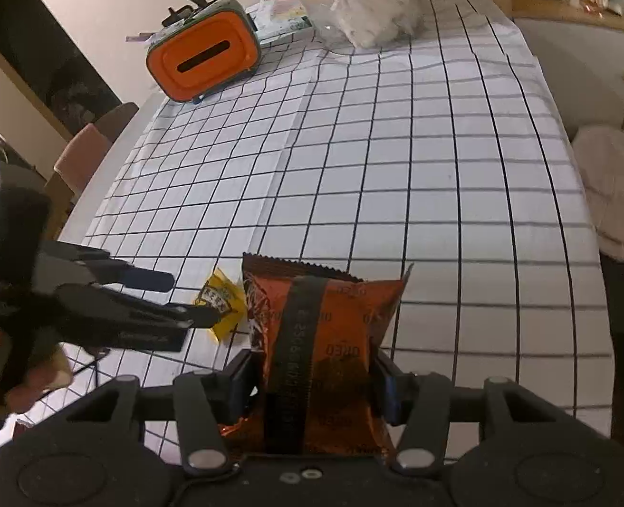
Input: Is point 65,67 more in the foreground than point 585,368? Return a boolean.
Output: false
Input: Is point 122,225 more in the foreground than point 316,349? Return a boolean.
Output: false
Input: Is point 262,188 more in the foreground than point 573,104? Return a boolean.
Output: true
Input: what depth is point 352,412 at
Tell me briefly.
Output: 4.1 in or so.
